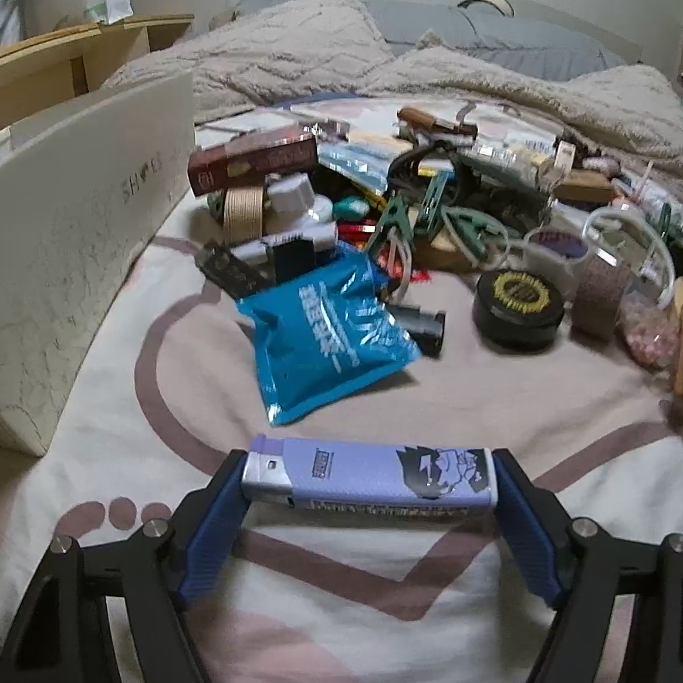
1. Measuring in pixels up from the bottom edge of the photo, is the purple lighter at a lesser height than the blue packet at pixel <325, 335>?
yes
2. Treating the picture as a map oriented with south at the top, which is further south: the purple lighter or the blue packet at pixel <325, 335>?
the blue packet
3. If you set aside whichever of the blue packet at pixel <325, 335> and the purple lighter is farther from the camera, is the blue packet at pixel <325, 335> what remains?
no
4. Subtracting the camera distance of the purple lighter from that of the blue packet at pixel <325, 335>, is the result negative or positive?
positive
